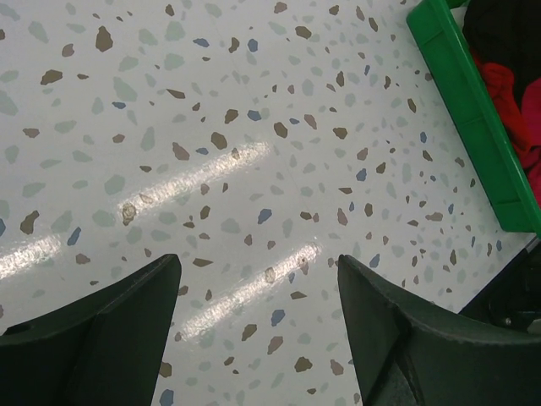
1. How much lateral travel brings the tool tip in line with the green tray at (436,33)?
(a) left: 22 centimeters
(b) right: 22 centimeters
b
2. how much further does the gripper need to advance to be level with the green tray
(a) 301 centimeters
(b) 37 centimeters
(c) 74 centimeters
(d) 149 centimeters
b
